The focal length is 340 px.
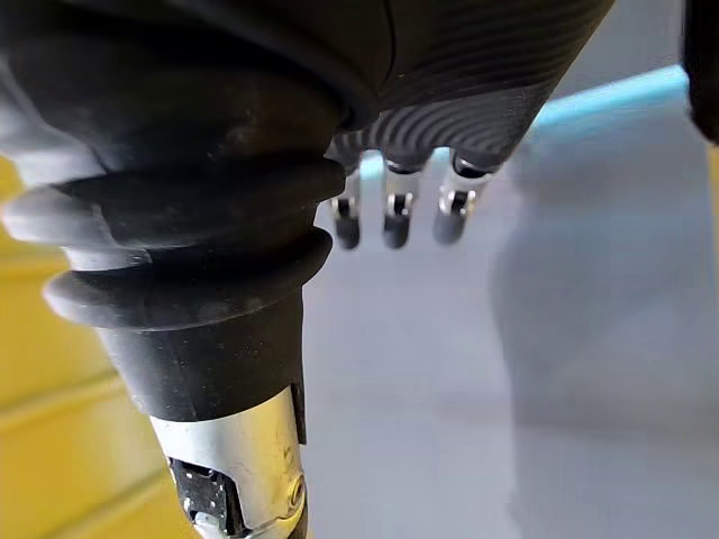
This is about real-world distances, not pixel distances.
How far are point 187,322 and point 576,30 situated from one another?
0.106 metres

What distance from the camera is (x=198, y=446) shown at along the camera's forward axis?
4.40 inches

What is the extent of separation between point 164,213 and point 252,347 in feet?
0.164

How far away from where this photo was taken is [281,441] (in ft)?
0.399

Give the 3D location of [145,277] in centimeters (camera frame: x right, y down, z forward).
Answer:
(-4.8, -0.2, 8.0)

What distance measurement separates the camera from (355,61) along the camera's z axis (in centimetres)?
6.8

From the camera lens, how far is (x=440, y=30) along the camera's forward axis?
0.067 m

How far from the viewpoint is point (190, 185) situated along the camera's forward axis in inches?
2.57

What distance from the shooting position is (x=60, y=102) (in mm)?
53

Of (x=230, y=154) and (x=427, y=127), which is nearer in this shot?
(x=230, y=154)

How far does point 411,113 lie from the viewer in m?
0.103

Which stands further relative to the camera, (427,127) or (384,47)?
(427,127)

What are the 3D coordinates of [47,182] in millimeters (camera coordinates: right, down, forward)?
(-59, -20, 67)

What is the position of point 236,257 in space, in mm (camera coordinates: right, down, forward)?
(-27, -6, 83)

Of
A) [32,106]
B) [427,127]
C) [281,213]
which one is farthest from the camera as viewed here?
[427,127]

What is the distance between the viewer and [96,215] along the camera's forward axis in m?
0.065

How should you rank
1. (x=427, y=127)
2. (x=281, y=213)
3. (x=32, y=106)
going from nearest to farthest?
(x=32, y=106) < (x=281, y=213) < (x=427, y=127)

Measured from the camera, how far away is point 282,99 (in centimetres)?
6.7

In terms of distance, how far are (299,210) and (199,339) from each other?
4.7 centimetres

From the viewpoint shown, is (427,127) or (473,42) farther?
(427,127)

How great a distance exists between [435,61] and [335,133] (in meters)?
0.028

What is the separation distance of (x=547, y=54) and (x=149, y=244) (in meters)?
0.093

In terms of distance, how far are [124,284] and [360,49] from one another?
0.072 metres
